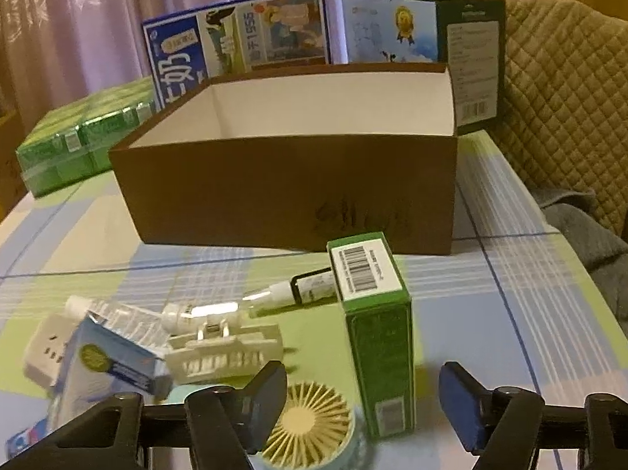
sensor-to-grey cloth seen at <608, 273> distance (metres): 0.685
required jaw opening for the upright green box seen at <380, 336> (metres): 0.030
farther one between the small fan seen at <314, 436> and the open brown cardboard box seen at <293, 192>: open brown cardboard box
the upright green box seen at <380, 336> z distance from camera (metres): 0.196
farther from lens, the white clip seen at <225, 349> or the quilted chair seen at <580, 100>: quilted chair
